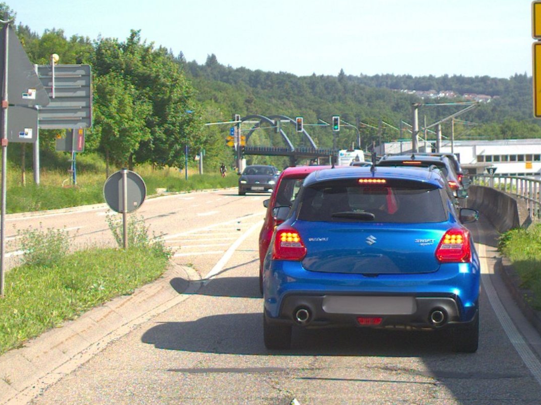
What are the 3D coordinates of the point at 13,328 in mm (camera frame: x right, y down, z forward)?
(-1915, 938, 12955)

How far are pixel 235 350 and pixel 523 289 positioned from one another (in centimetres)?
695

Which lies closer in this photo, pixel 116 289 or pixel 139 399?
pixel 139 399

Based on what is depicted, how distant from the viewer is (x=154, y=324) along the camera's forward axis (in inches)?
605

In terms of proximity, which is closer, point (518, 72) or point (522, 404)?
point (522, 404)

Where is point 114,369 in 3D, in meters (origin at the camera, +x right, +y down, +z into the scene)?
(-1.11, 1.18, 12.35)

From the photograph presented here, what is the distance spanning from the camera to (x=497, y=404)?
10.7 meters

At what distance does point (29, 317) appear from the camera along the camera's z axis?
13.8 m

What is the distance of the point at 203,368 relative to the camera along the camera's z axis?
492 inches

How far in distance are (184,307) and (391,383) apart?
237 inches

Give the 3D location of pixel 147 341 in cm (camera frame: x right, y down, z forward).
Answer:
(-100, 112, 1410)

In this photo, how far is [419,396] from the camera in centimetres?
1105

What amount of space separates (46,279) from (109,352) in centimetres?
417

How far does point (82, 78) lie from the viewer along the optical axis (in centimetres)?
6906

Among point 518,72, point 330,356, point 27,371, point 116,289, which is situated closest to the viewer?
point 27,371

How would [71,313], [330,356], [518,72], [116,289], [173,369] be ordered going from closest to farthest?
[173,369] → [330,356] → [71,313] → [116,289] → [518,72]

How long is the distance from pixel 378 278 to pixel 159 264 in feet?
23.7

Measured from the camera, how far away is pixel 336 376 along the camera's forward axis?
39.1ft

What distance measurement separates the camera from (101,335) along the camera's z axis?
47.0 ft

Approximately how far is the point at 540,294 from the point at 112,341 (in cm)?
498

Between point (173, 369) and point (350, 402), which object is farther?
point (173, 369)

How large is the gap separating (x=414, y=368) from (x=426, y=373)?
1.44 ft

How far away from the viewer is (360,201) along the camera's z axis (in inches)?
580
